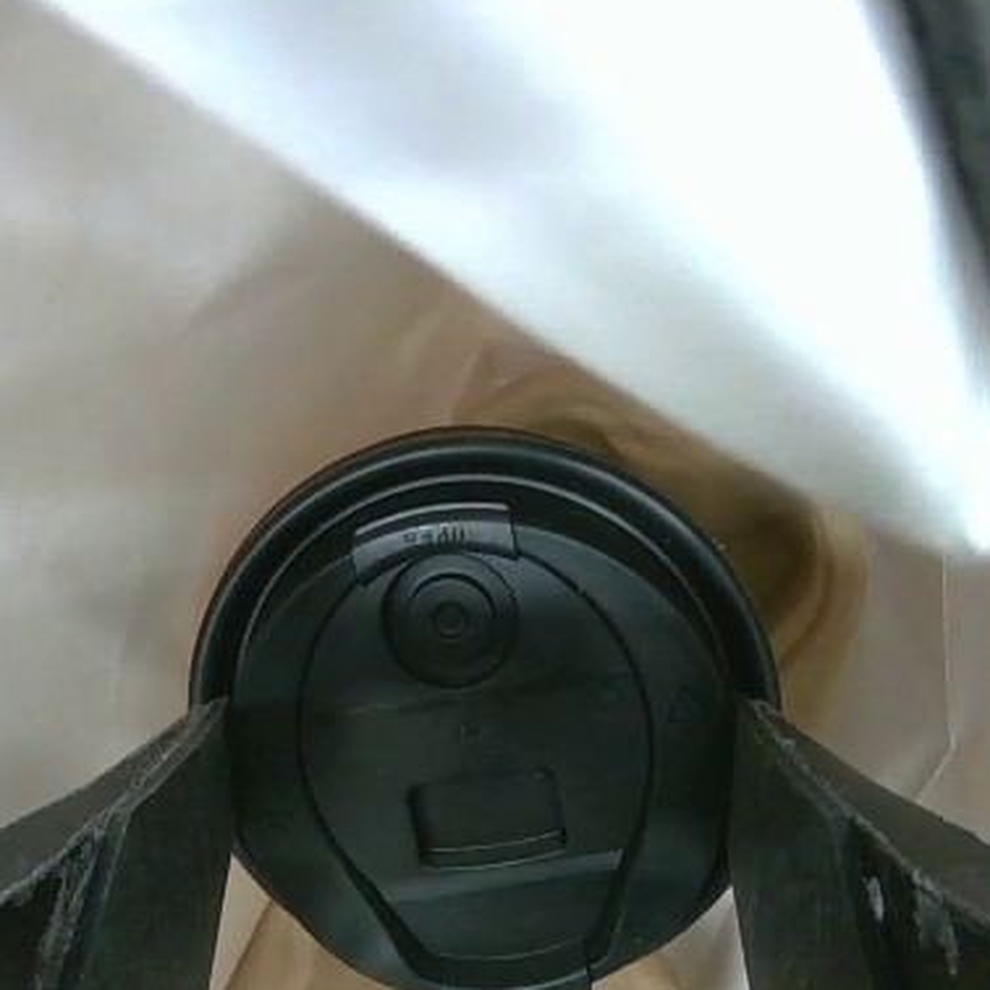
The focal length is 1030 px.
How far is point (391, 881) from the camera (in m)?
0.14
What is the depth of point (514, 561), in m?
0.14
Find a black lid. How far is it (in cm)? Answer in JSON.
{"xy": [477, 650], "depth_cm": 14.5}
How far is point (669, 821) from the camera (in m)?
0.14
